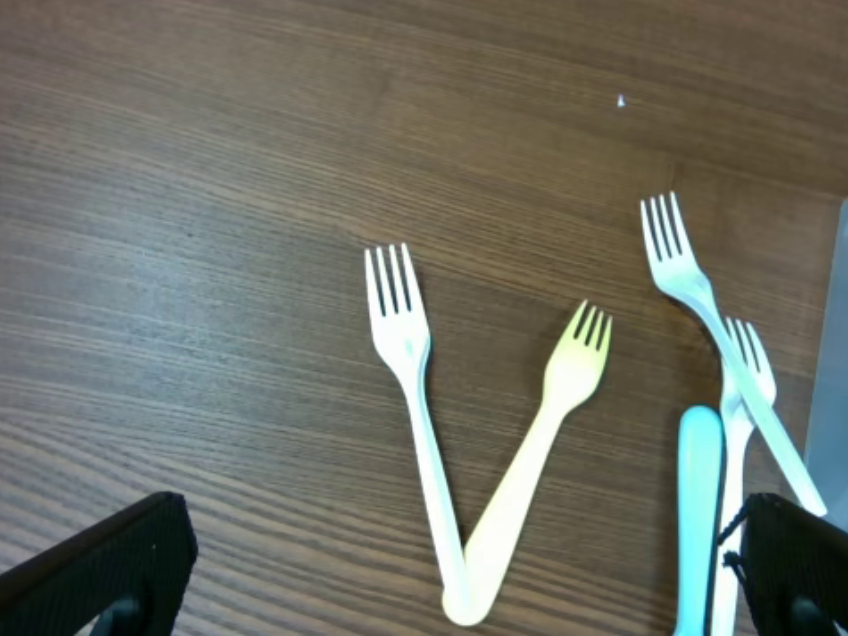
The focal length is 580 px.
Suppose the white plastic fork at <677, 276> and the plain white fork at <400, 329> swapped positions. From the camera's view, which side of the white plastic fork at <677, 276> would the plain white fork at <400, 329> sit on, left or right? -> right
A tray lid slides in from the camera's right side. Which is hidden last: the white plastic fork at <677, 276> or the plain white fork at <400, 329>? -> the plain white fork
